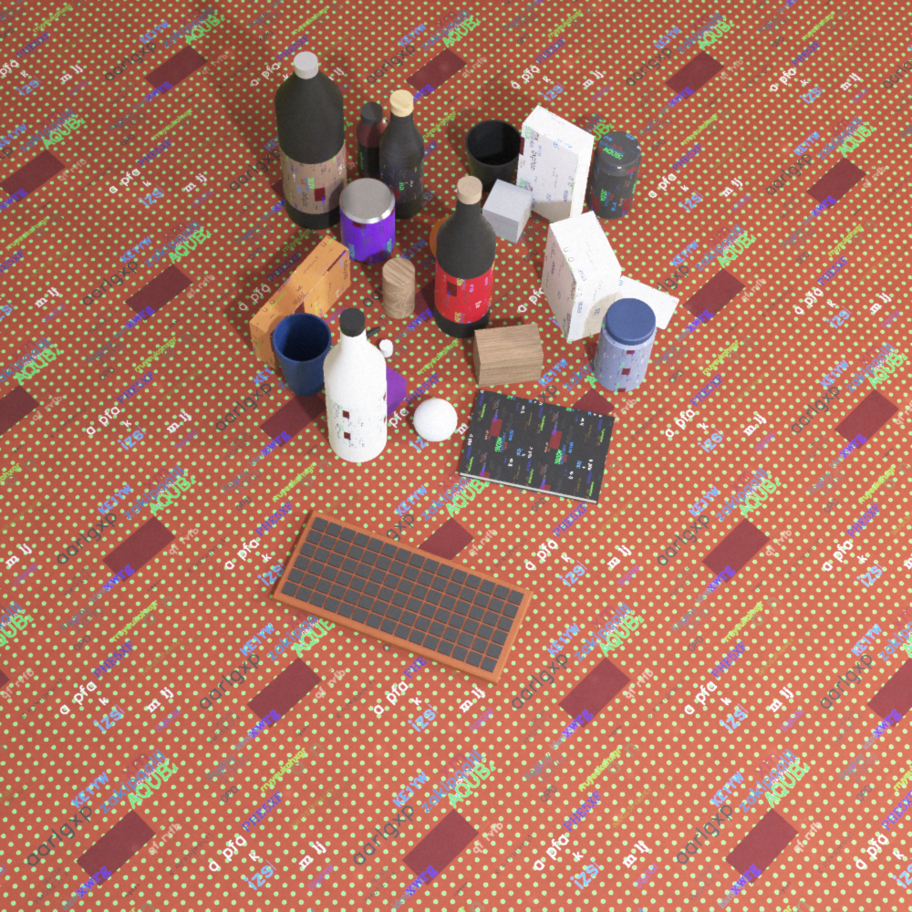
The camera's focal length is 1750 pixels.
measured distance the cup at pixel (303, 346) to the box at pixel (554, 164): 1.4 feet
measured distance the bottle at pixel (356, 392) to point (724, 346): 1.8 feet
measured distance point (338, 571) to point (310, 315): 1.1 feet
measured distance point (582, 465) to point (428, 316): 1.0 feet
measured distance point (190, 640) to point (504, 478): 1.5 feet
the cup at pixel (303, 346) depth from viewpoint: 7.6 feet
